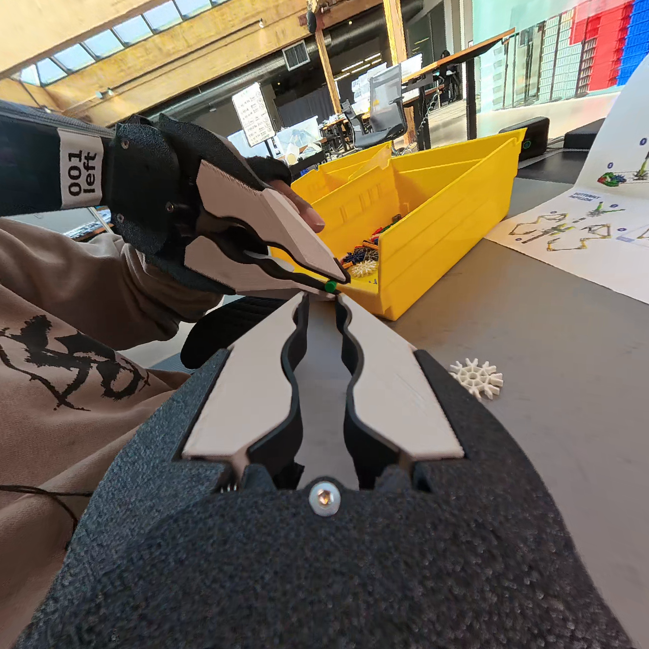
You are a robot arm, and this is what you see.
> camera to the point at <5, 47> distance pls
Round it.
Looks like 320 cm.
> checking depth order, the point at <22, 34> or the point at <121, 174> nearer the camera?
The point at <121, 174> is closer.
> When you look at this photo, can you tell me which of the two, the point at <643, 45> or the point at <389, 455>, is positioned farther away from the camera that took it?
Probably the point at <643, 45>.
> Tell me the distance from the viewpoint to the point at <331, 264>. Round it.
15 cm.
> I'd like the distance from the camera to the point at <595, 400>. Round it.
That's 17 cm.
